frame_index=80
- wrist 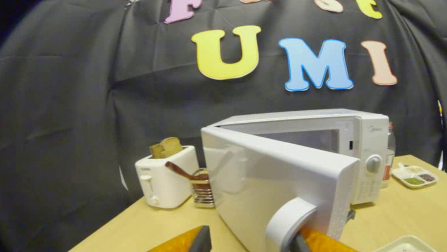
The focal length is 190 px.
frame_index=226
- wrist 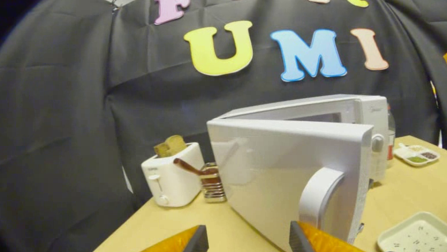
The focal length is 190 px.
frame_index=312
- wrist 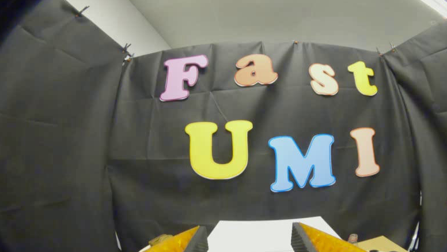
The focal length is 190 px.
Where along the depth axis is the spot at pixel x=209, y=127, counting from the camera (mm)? 964
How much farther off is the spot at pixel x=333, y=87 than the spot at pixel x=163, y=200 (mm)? 133
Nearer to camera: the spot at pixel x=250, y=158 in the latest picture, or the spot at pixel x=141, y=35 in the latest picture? spot at pixel x=250, y=158 in the latest picture
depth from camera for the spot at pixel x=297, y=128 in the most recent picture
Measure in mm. 915
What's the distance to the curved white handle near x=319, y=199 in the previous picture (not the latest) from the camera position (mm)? 116
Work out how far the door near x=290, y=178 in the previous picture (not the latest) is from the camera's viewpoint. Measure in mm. 188
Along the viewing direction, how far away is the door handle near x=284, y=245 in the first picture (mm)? 103
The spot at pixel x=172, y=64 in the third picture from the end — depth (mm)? 865
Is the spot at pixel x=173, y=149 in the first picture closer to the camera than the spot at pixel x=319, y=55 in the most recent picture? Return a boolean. True
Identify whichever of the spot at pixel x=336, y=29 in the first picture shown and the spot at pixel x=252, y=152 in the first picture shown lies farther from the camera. spot at pixel x=336, y=29 in the first picture shown
